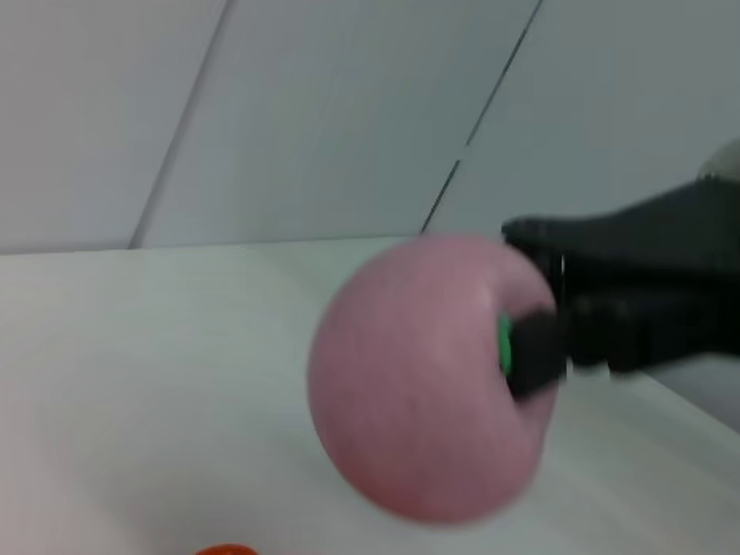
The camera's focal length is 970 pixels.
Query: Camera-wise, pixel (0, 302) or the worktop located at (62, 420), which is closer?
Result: The worktop located at (62, 420).
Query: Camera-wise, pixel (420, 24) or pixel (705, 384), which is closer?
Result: Pixel (420, 24).
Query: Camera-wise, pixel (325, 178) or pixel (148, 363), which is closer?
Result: Pixel (148, 363).
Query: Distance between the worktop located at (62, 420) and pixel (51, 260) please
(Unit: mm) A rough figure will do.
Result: Approximately 157 millimeters.
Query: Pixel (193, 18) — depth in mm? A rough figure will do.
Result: Approximately 547 millimeters.
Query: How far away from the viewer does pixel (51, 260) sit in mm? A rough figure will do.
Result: Approximately 558 millimeters.
